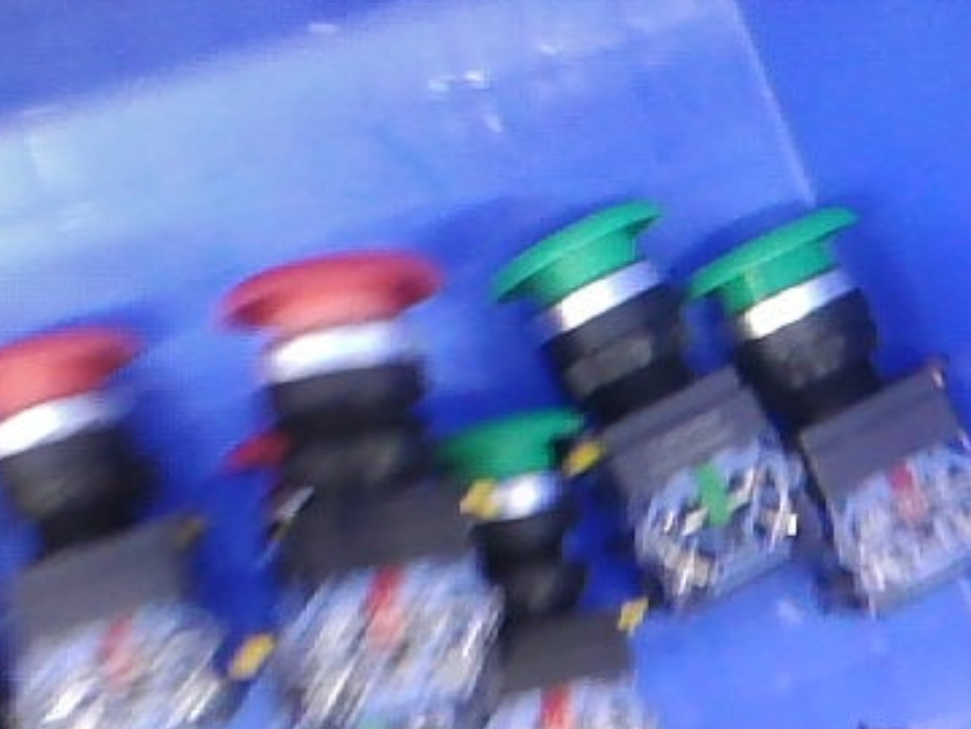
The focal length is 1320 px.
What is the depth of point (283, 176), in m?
0.279
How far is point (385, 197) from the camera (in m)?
0.282
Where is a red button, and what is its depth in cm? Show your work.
Position in the image: (334, 289)
Edge pixels: (223, 309), (440, 273)
Size in pixels = √((440 − 223)² + (309 − 273)²) = 220 px
Real size ≈ 3.7 cm
Distance = focal length × real size ÷ size in pixels = 1320 × 3.7 ÷ 220 = 22.2 cm
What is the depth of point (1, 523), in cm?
24.0
